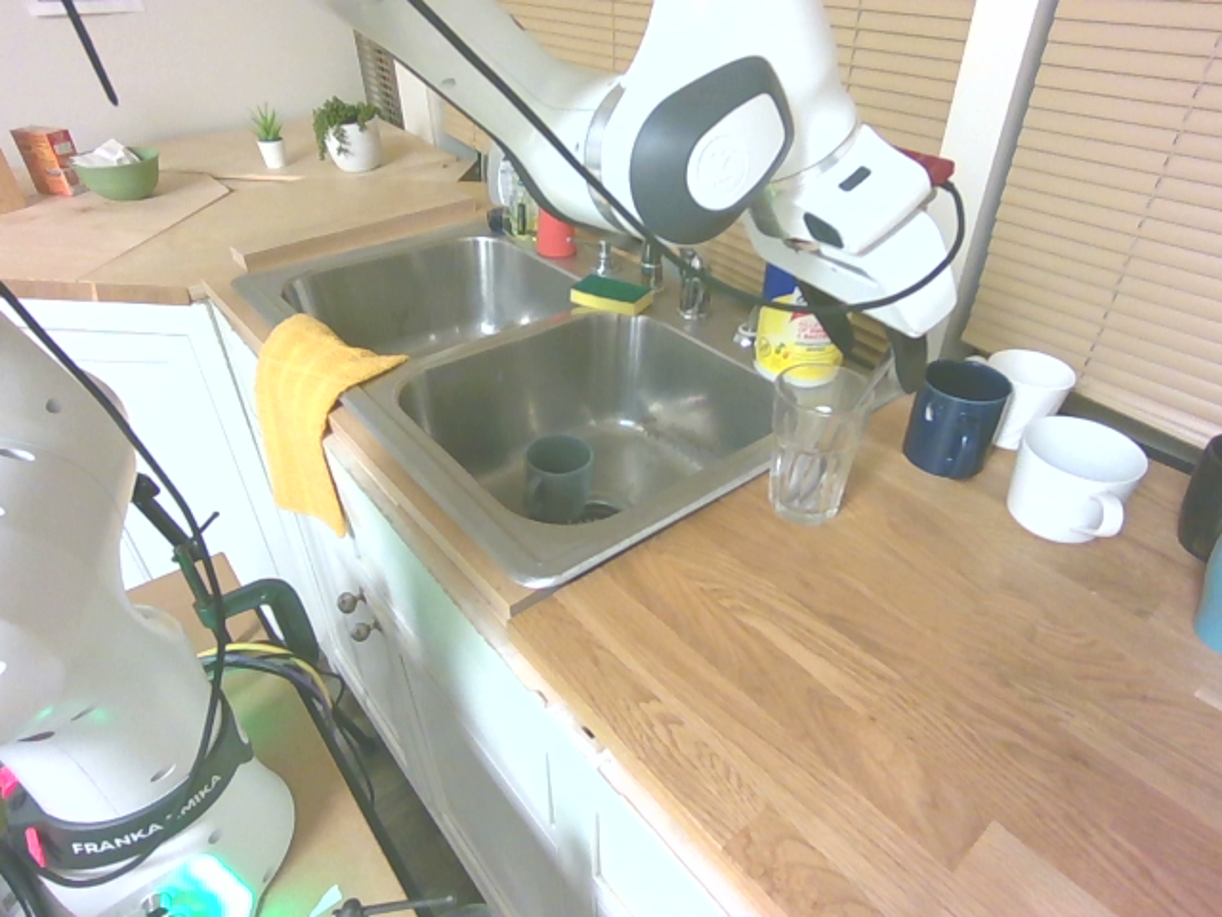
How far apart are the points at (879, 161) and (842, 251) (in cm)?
5.5
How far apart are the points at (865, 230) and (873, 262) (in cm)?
2.2
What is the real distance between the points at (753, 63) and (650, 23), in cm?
6.3
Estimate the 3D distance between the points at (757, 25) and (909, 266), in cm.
16.5
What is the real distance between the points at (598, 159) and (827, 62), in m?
0.14
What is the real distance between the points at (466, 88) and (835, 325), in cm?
35.5
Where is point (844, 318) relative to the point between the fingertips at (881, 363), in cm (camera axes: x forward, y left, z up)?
1.3, 2.6, 4.1
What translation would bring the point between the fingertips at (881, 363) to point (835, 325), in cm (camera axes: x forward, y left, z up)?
1.3, 3.4, 3.4
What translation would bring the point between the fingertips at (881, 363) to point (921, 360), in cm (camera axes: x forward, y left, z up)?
-6.0, -0.9, -0.5
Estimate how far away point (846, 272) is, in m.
0.51
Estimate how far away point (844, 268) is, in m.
0.51
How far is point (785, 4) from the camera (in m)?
0.40
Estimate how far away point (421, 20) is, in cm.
39.7
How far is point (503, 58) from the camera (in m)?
0.44
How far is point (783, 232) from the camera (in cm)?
50.0
